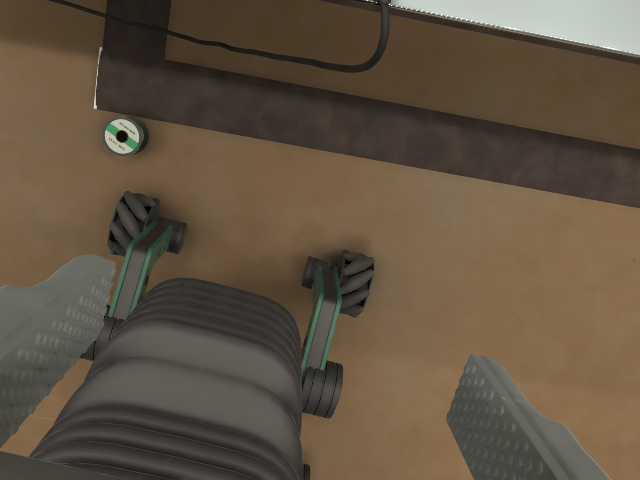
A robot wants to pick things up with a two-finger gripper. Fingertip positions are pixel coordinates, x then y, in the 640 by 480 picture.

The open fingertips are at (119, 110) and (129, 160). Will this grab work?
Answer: Yes

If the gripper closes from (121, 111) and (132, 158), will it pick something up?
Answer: Yes

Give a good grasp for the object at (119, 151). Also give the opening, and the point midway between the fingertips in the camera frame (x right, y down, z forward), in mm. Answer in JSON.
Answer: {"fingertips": [[120, 110], [132, 160]], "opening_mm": 90, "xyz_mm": [-352, -190, 1076]}

